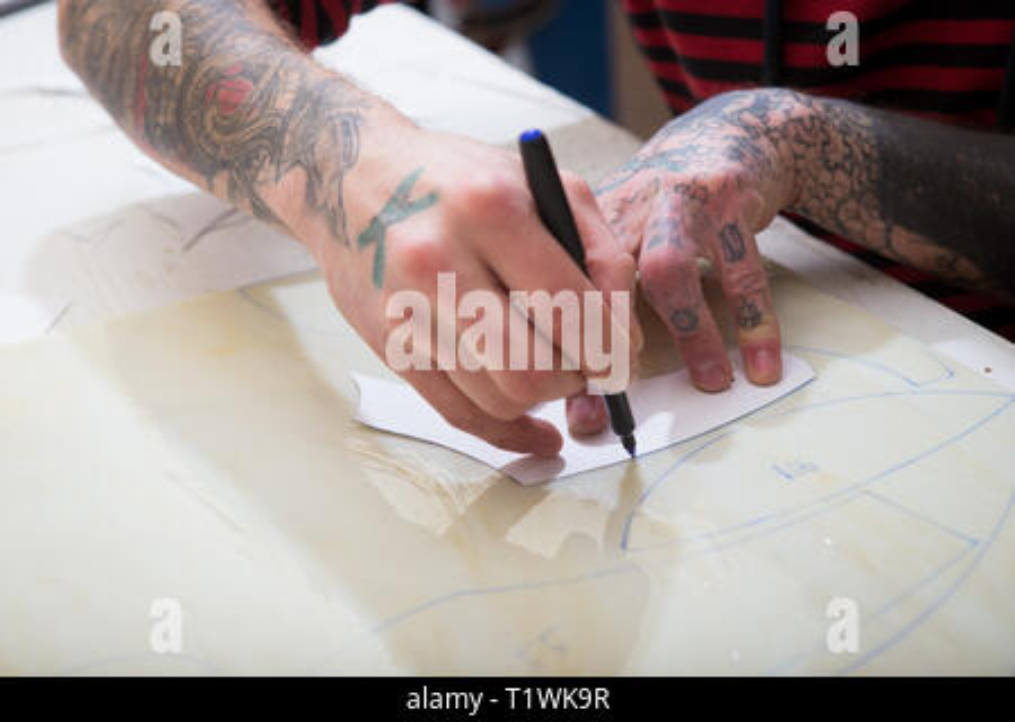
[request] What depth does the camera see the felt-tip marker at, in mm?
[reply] 537 mm
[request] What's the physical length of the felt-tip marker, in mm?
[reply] 130 mm
